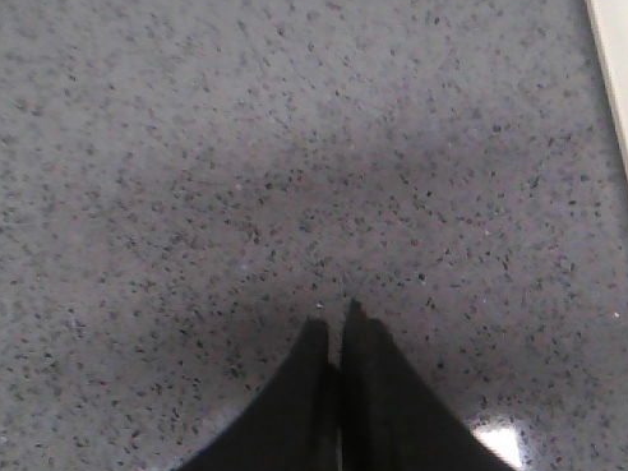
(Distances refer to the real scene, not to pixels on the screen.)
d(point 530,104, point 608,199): 4.9 cm.
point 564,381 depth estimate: 22.9 cm.
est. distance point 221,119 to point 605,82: 15.2 cm.
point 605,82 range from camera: 24.0 cm.
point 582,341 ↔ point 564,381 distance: 1.6 cm.
